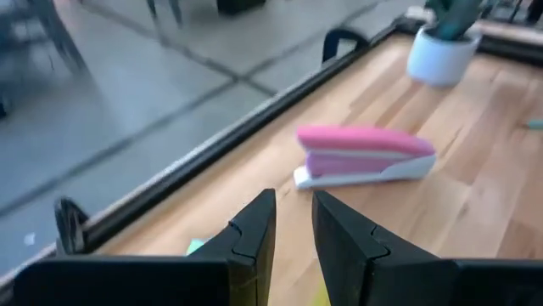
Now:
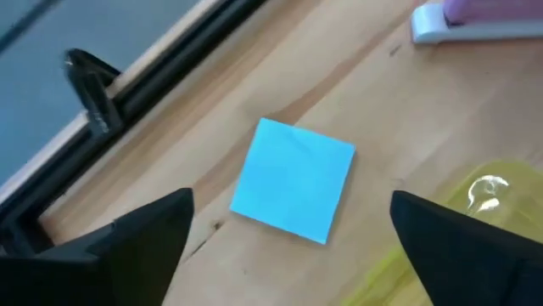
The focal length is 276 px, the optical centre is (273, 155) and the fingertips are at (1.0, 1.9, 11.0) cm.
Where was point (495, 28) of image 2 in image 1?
[338, 179]
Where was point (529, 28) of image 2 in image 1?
[357, 178]
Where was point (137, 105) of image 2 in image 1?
[98, 237]
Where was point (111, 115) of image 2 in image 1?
[78, 240]
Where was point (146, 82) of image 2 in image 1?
[107, 221]
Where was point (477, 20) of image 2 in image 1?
[326, 175]
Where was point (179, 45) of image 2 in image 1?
[132, 201]
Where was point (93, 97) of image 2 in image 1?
[69, 225]
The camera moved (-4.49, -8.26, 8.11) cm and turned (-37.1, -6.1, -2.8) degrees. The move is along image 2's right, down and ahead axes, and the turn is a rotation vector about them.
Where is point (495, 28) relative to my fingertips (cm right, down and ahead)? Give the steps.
In image 1: (338, 179)
Lens distortion: small
With the camera's turn undone = (338, 179) rotated by (37.1, 6.1, 2.8) degrees = (389, -16)
Shift in x = 389 - 495 = -106 px
Pixels from centre = 389 - 273 = 116 px
Depth = (focal length * move right - pixels from centre * move ahead) / shift = (276 * (-4.49) - 116 * 8.11) / (-106) = (-1239.24 - 940.76) / (-106) = -2180 / (-106) = 20.6 cm
Right of the camera ~ 16.8 cm
Down from the camera ~ -9.6 cm
Offset = (right, down, depth) - fingertips = (16.8, -9.6, 20.6) - (1.0, 1.9, 11.0) = (15.8, -11.5, 9.6) cm
Between the fingers? no
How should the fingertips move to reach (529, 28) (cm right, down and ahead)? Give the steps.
In image 1: (357, 178)
Lens distortion: small
With the camera's turn undone = (357, 178) rotated by (37.1, 6.1, 2.8) degrees = (413, -17)
Shift in x = 413 - 529 = -116 px
Pixels from centre = 413 - 273 = 140 px
Depth = (focal length * move right - pixels from centre * move ahead) / shift = (276 * (-4.49) - 140 * 8.11) / (-116) = (-1239.24 - 1135.4) / (-116) = -2374.64 / (-116) = 20.5 cm
Right of the camera ~ 19.3 cm
Down from the camera ~ -9.5 cm
Offset = (right, down, depth) - fingertips = (19.3, -9.5, 20.5) - (1.0, 1.9, 11.0) = (18.3, -11.4, 9.5) cm
Between the fingers? no
